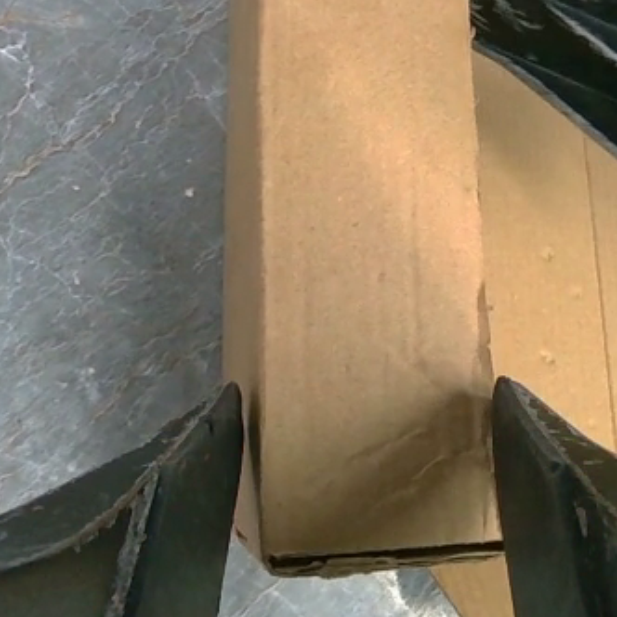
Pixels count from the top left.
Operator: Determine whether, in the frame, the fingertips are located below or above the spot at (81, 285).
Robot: Below.
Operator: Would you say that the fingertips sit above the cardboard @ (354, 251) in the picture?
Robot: No.
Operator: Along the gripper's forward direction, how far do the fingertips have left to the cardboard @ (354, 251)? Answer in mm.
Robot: Roughly 22 mm.
